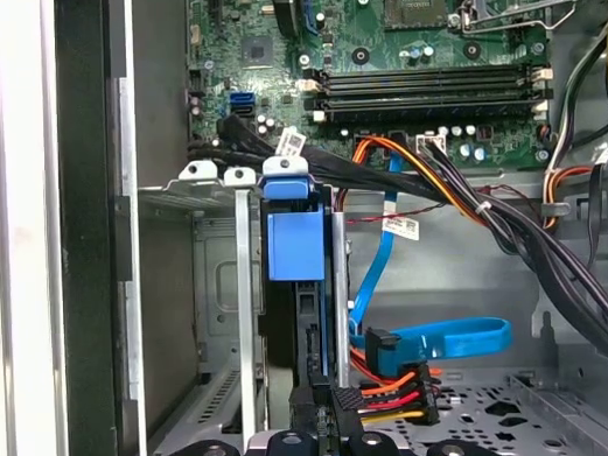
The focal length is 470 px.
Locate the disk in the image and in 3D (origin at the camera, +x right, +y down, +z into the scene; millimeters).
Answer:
(306, 317), at (1, 36, 183)

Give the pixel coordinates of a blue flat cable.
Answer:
(448, 336)

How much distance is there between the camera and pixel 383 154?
1.018ft

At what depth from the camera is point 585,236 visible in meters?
0.26

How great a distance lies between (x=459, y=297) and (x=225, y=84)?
0.22m

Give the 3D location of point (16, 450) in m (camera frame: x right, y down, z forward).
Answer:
(-0.221, 0.172, 0.346)

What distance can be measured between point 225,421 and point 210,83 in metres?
0.22

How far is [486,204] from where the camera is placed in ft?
0.85

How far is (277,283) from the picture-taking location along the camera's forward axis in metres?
0.18

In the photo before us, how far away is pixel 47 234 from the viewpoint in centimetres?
34.7

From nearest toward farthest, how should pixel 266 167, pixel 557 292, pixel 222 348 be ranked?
pixel 266 167 → pixel 557 292 → pixel 222 348

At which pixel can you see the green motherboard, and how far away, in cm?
(391, 51), 31.8 cm

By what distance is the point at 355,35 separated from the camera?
1.049ft

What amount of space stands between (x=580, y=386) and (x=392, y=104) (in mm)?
216

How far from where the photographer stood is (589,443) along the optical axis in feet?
0.72

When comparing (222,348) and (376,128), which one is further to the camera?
(222,348)

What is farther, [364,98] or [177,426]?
[364,98]

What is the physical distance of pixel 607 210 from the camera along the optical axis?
0.26 metres

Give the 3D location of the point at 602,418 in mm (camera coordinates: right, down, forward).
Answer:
(169, 108, 263)

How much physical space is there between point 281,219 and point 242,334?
48 mm
